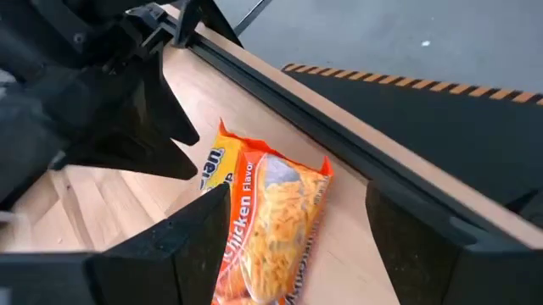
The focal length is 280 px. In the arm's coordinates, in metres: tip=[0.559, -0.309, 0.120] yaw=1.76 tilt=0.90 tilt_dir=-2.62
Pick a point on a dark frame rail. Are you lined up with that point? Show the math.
Dark frame rail: pixel (339, 137)
Going straight down, the gripper lands at: (344, 245)
Error right in the image ~ 0.009 m
Error up in the image ~ 0.084 m
Image right, in the arm's axes = (cos(yaw), sin(yaw)) = (cos(1.76), sin(1.76)) = (-0.188, 0.982)
Image up, in the arm's axes = (-sin(yaw), cos(yaw)) = (-0.982, -0.188)
Move = error right * image right + error up * image up = 0.009 * (-0.188, 0.982) + 0.084 * (-0.982, -0.188) = (-0.084, -0.007) m
Goal = tip + move = (0.559, -0.309) + (-0.084, -0.007) = (0.475, -0.316) m
Length of the move = sqrt((-0.084)**2 + (-0.007)**2) = 0.084 m
Lined up (within 0.02 m)? 0.084 >= 0.02, so no
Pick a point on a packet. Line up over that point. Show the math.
Packet: pixel (271, 221)
Going straight down, the gripper lands at: (344, 245)
Error right in the image ~ -0.041 m
Error up in the image ~ 0.013 m
Image right, in the arm's axes = (cos(yaw), sin(yaw)) = (cos(1.76), sin(1.76)) = (-0.188, 0.982)
Image up, in the arm's axes = (-sin(yaw), cos(yaw)) = (-0.982, -0.188)
Move = error right * image right + error up * image up = -0.041 * (-0.188, 0.982) + 0.013 * (-0.982, -0.188) = (-0.005, -0.043) m
Goal = tip + move = (0.559, -0.309) + (-0.005, -0.043) = (0.554, -0.352) m
Length of the move = sqrt((-0.005)**2 + (-0.043)**2) = 0.043 m
Already lined up (within 0.02 m)? 0.043 >= 0.02, so no
